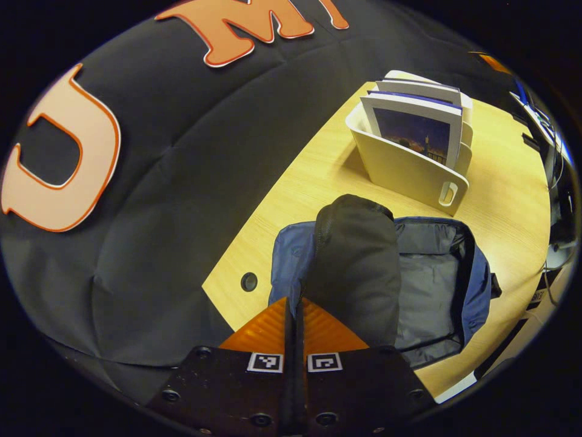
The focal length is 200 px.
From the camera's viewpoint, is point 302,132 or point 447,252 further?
point 302,132

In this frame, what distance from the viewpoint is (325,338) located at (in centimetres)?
8.5

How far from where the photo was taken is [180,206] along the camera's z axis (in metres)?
0.357

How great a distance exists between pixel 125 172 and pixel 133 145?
55mm

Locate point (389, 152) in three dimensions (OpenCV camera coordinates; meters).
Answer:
(0.163, -0.125, 0.273)

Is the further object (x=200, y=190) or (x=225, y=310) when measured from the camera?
(x=225, y=310)

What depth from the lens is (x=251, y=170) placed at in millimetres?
460

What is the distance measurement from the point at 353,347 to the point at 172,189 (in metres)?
0.387

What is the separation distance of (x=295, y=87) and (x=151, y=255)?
1.904 feet

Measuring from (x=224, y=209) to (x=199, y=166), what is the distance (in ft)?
0.488

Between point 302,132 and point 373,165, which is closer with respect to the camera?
point 373,165

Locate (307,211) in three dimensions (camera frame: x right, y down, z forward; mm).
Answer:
(42, -20, 481)

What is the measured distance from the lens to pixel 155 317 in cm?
35.8

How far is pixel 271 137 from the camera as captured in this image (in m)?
0.443

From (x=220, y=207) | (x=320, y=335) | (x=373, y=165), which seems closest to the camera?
(x=320, y=335)

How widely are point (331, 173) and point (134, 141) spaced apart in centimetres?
45.8

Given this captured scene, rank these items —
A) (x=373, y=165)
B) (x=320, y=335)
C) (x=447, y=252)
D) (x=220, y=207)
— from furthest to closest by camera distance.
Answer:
(x=220, y=207), (x=373, y=165), (x=447, y=252), (x=320, y=335)

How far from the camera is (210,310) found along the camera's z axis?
522mm

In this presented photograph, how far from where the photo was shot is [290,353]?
0.237 feet

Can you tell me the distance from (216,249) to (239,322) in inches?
9.56

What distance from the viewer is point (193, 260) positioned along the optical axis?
46.3 cm

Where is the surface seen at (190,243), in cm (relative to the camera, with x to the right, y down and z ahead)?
(-24.6, 6.9, 42.7)

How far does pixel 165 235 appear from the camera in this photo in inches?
14.09
